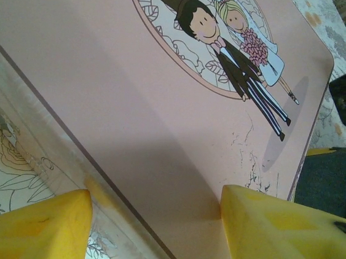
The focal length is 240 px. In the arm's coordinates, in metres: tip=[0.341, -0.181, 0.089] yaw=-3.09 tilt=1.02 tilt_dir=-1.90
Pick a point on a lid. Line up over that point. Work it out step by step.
Lid: pixel (106, 87)
Spot straight below the gripper: (155, 199)
Error right in the image ≈ -0.028 m
Error up in the image ≈ 0.037 m
Image right, in the arm's axes = (cos(yaw), sin(yaw)) = (cos(-3.09), sin(-3.09)) = (-0.999, -0.052)
Image up, in the arm's axes = (-sin(yaw), cos(yaw)) = (0.052, -0.999)
Move = error right * image right + error up * image up = -0.028 * (-0.999, -0.052) + 0.037 * (0.052, -0.999) = (0.030, -0.036) m
Target = tip + move = (0.341, -0.181) + (0.030, -0.036) = (0.371, -0.217) m
Length of the move = sqrt(0.030^2 + (-0.036)^2) = 0.047 m
Lined up before the move (within 0.02 m)? 0.047 >= 0.02, so no
